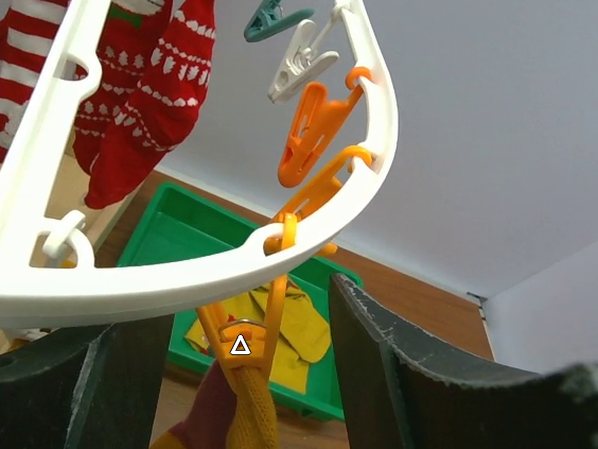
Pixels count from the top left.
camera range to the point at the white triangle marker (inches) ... 5.7
